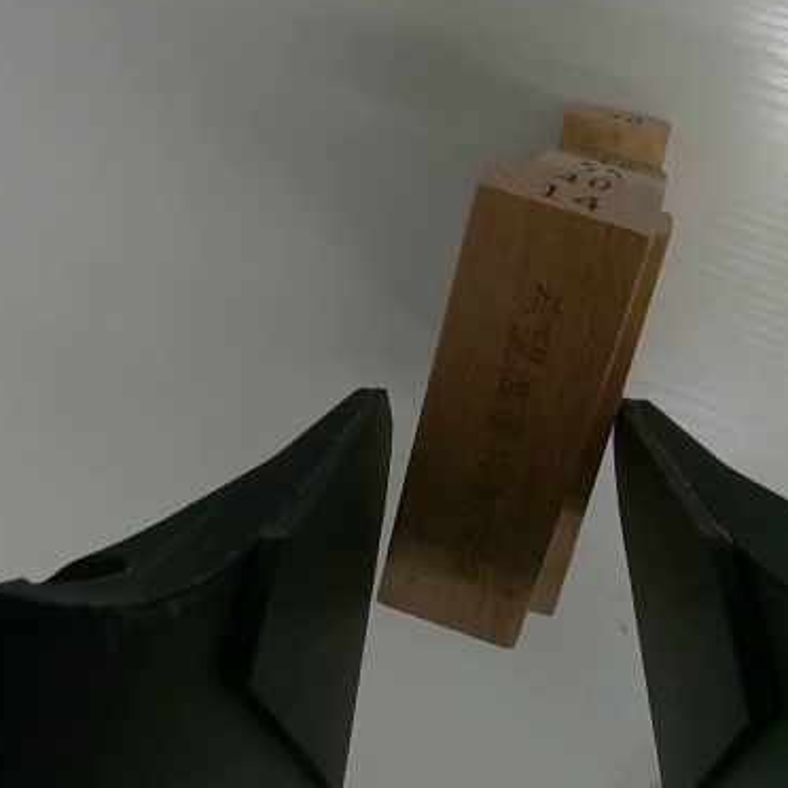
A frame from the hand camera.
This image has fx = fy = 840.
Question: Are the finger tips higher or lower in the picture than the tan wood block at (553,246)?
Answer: Lower.

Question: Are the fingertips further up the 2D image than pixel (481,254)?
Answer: No.

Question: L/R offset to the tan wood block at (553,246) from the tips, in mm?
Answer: Right: 8 millimeters.

